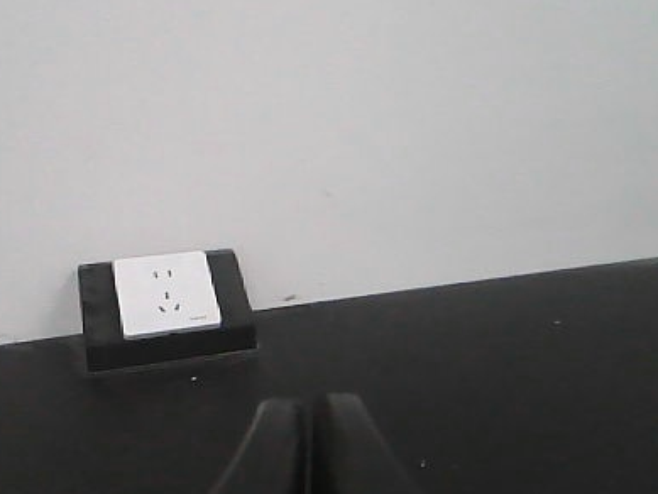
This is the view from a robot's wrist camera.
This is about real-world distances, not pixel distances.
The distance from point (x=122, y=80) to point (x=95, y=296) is 20 centimetres.
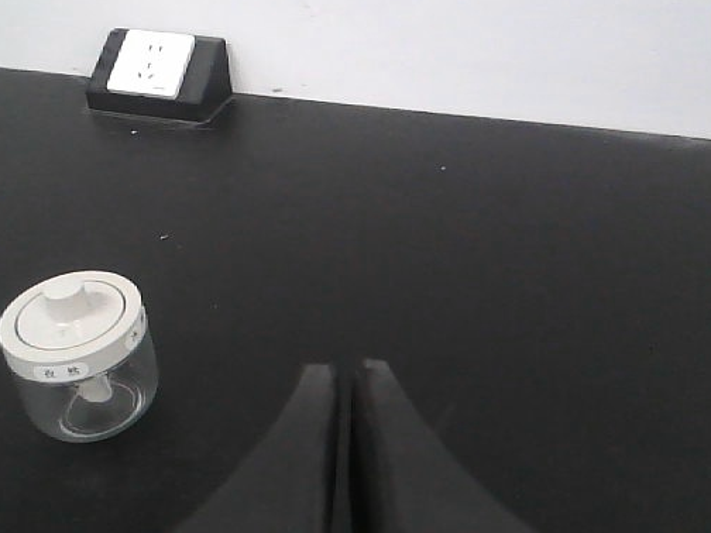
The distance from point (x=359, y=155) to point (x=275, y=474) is 67 centimetres.
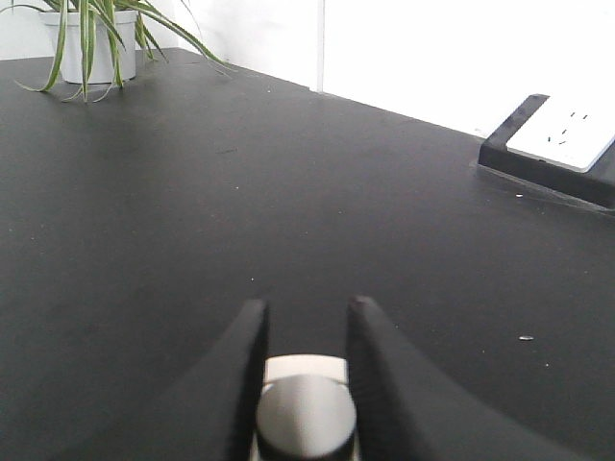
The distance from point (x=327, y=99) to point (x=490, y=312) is 58 centimetres.
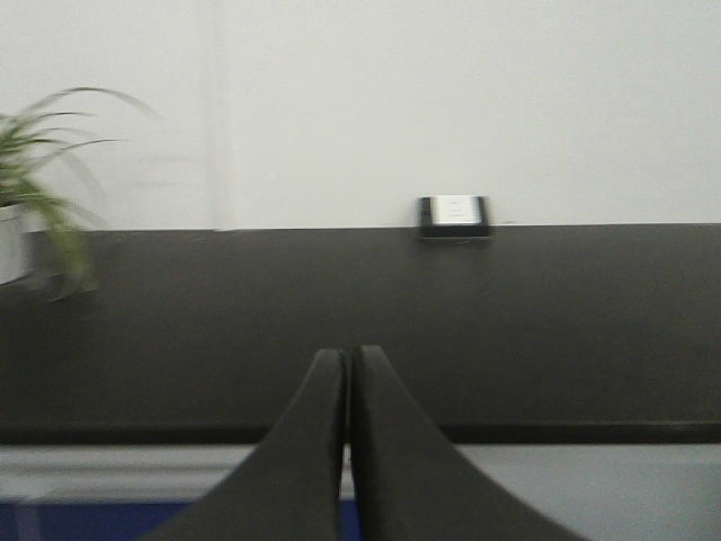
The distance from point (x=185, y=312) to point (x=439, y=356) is 35 centimetres.
